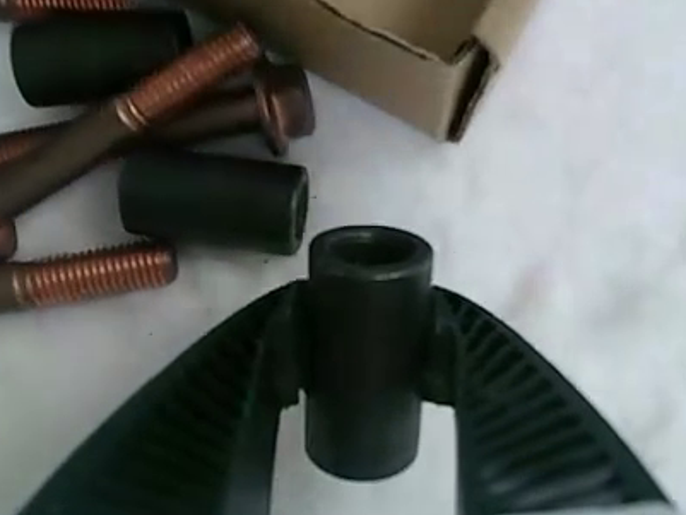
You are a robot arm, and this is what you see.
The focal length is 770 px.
Pick the farther one: pixel (144, 300) or the black sleeve at (366, 303).
Options: pixel (144, 300) | the black sleeve at (366, 303)
-> pixel (144, 300)
Identify whichever of pixel (236, 53) and pixel (539, 358) lies farther from the camera.
Options: pixel (236, 53) | pixel (539, 358)
-> pixel (236, 53)
Tell which is farther away: pixel (31, 233) or pixel (228, 392).
Options: pixel (228, 392) | pixel (31, 233)
-> pixel (31, 233)
Tell me which of pixel (543, 207) and pixel (425, 286) sits nearer to the lens.
Options: pixel (425, 286) | pixel (543, 207)
-> pixel (425, 286)
In three-dimensional space, how far apart are pixel (543, 207) and the black sleeve at (366, 303)?
Options: 99 mm | 67 mm
-> 67 mm
Estimate the real-world distance between pixel (539, 358) and pixel (236, 53).
Options: 183 mm | 87 mm
-> 87 mm
